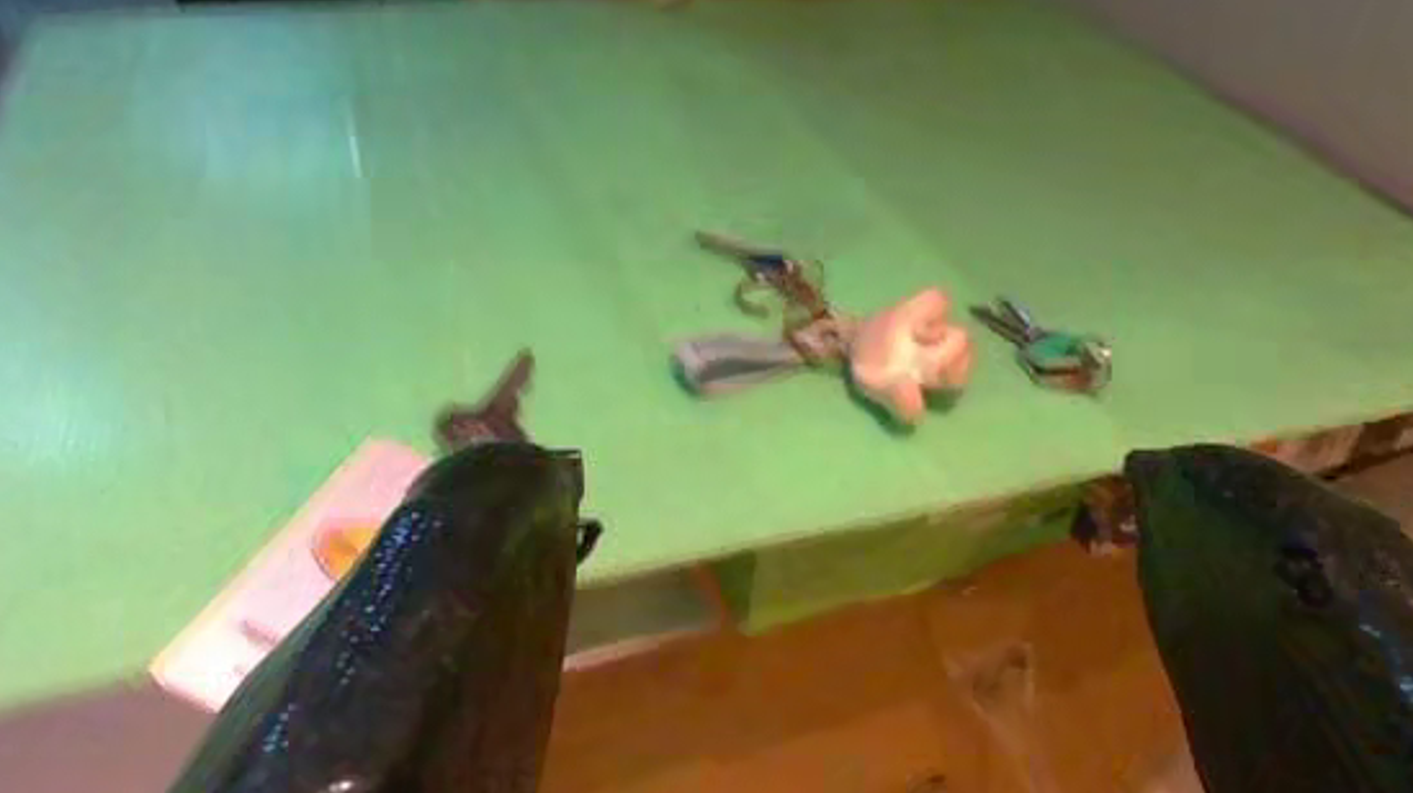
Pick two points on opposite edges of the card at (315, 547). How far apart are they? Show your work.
Actual size ≈ 8.9 cm
Opposite edges: (174, 694), (412, 448)
Apparent size = sqrt((412 - 174)^2 + (694 - 448)^2) = 342 px
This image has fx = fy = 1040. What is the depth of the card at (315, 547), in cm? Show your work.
Distance from the camera = focal length * actual size / apparent size = 1040 * 8.9 / 342 = 27.1 cm
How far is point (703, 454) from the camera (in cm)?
31.3
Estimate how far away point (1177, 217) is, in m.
0.48
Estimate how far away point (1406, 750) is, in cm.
6.1
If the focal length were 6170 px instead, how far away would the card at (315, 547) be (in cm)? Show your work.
Distance from the camera = focal length * actual size / apparent size = 6170 * 8.9 / 342 = 160.6 cm
